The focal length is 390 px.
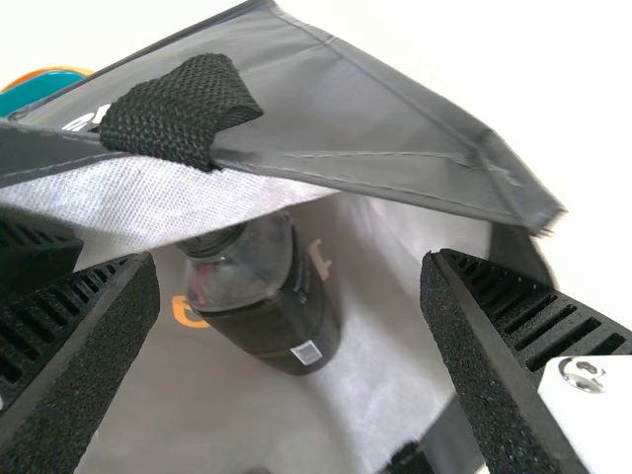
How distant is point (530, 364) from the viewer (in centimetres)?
6.9

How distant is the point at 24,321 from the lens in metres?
0.079

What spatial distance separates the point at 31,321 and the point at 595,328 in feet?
0.374

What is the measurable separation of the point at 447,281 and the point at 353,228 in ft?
0.845

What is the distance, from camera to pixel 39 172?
0.115 metres

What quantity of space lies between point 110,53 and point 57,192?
2.388 ft

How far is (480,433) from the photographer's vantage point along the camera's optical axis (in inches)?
2.98

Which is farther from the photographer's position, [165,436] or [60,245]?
[165,436]

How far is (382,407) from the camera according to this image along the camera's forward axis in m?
0.271

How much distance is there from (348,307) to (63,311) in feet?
0.821

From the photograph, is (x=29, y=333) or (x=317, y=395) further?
(x=317, y=395)

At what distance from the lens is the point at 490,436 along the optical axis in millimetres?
71

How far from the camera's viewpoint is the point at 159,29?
0.625m

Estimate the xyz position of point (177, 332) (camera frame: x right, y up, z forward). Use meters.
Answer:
(-0.122, -0.084, 0.338)

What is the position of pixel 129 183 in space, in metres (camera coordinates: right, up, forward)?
(-0.060, 0.017, 0.125)

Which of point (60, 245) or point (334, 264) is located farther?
point (334, 264)

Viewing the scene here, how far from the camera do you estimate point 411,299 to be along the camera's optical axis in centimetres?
30.6

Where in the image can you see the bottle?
(296, 321)
